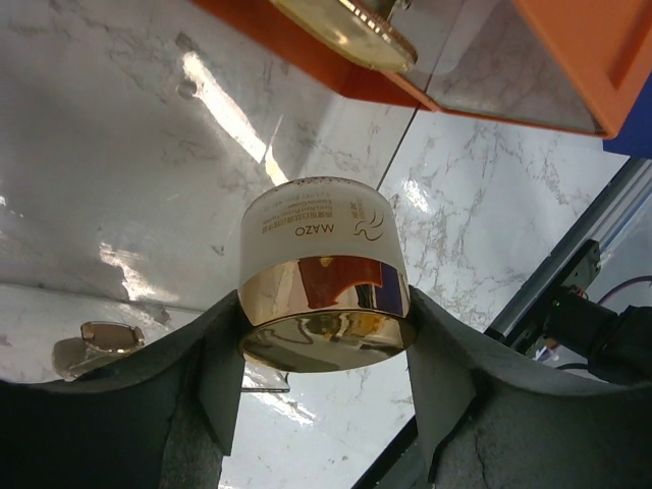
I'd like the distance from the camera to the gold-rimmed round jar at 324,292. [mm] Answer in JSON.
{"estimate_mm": 105}

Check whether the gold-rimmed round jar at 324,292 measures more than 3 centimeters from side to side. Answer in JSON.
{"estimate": true}

